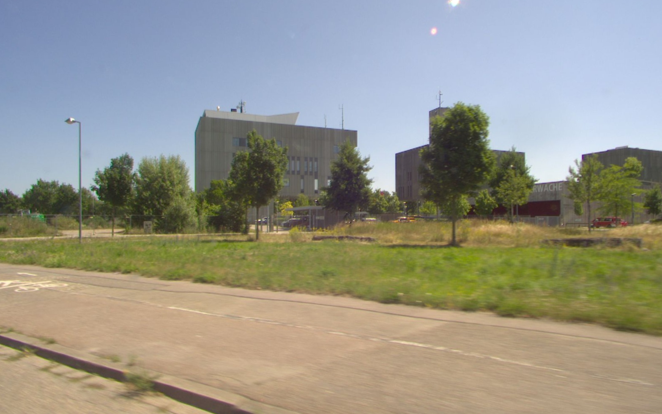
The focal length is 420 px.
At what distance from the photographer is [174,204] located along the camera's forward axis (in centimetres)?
4644

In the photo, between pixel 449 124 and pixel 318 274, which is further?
pixel 449 124

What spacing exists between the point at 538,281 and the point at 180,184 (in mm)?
46168

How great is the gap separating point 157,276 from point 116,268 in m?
1.87

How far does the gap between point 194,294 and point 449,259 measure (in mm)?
8080

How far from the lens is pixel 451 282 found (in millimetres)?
8471

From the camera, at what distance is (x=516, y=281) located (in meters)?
7.57

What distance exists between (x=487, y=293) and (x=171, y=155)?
1946 inches

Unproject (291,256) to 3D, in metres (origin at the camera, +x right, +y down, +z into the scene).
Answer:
(-1.35, 1.63, 14.22)

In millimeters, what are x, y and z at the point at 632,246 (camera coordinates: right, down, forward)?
(11690, 1461, 15774)

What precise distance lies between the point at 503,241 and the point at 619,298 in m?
16.4

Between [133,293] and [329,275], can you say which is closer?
[133,293]

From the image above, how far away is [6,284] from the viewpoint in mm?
8849

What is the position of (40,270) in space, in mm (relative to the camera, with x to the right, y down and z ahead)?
(-7671, 1617, 11150)

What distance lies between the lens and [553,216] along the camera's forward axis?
74.4 metres

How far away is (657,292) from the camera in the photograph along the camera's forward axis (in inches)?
260

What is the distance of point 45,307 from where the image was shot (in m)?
6.72

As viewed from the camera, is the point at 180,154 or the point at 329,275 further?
the point at 180,154

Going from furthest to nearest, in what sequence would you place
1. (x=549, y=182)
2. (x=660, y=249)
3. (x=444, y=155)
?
(x=549, y=182), (x=444, y=155), (x=660, y=249)

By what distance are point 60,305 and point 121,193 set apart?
2844cm

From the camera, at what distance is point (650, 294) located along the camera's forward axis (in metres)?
6.45

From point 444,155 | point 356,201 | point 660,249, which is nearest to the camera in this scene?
point 660,249

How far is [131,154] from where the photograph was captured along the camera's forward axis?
109ft
